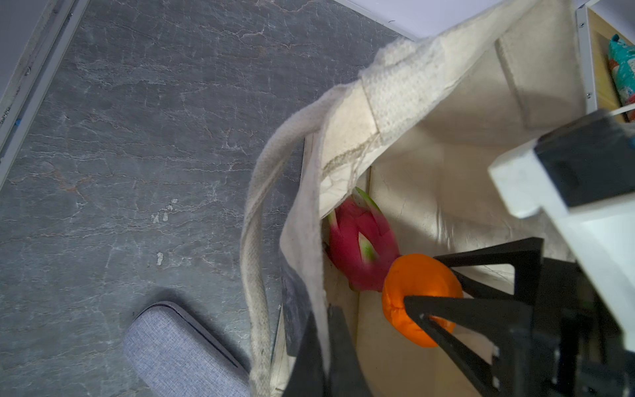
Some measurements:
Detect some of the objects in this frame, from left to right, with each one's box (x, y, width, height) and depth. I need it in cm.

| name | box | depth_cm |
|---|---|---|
| gray fabric case | [123, 301, 127, 96] | 23.7 |
| red dragon fruit | [327, 188, 73, 104] | 26.4 |

